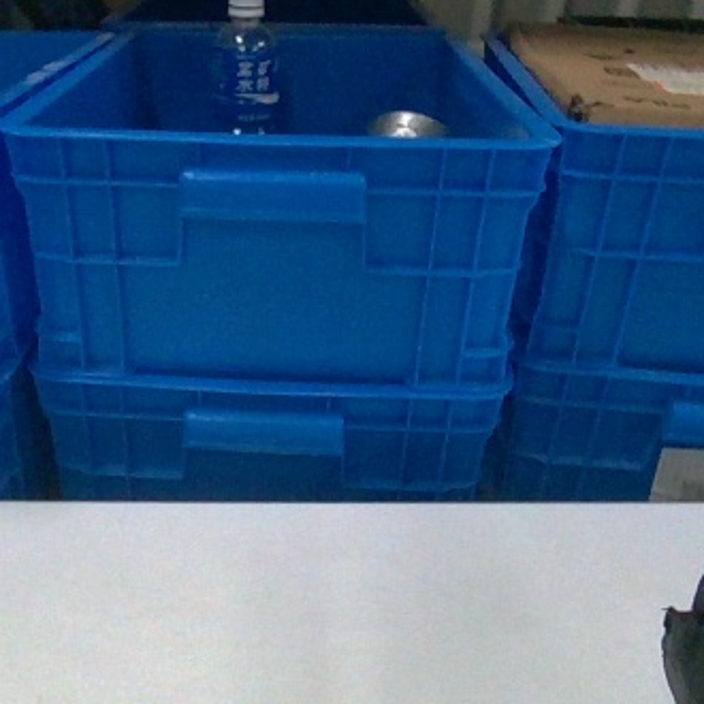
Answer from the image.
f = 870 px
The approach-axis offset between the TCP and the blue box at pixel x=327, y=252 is 39.9 cm.
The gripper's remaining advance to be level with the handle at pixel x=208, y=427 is 38.9 cm.
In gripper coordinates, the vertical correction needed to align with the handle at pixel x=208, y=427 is 22.2 cm down.
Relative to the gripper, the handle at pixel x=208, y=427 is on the left.
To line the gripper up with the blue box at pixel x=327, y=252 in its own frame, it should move 3.5 cm right and 10.9 cm down.
